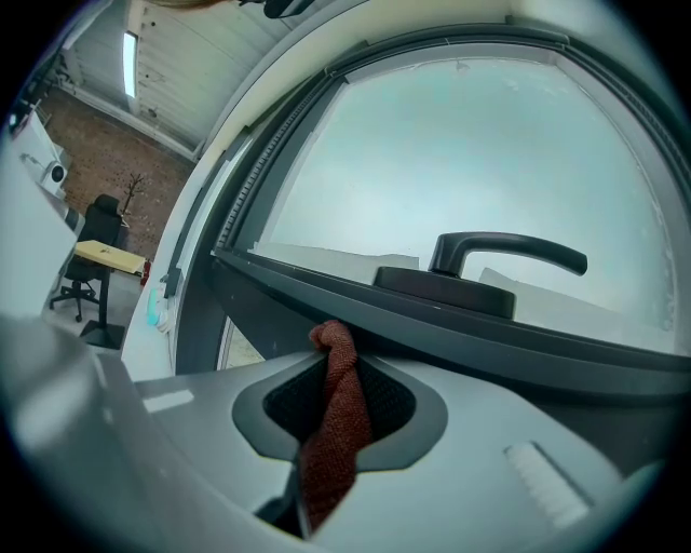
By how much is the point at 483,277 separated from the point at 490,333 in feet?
0.25

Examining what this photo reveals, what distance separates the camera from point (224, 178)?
4.105ft

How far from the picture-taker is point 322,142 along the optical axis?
14.03 inches

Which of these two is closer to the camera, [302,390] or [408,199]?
[302,390]

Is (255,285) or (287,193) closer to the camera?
(255,285)

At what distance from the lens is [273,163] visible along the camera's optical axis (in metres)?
0.34

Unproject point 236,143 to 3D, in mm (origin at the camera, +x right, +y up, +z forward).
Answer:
(-1333, 1578, 1480)

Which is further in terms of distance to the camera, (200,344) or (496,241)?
(200,344)

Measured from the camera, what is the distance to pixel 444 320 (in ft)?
0.29

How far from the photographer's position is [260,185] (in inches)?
13.28

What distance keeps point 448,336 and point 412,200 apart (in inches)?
6.76

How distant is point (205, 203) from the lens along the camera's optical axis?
142.1 cm

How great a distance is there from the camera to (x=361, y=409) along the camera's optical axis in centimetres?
7.7

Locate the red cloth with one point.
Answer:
(329, 443)

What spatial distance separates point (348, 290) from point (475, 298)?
95 millimetres

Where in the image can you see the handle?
(510, 243)

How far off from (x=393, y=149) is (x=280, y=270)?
255 millimetres

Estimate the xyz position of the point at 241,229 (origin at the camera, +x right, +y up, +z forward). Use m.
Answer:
(-0.232, 0.093, 0.324)

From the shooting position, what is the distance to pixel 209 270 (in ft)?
1.04
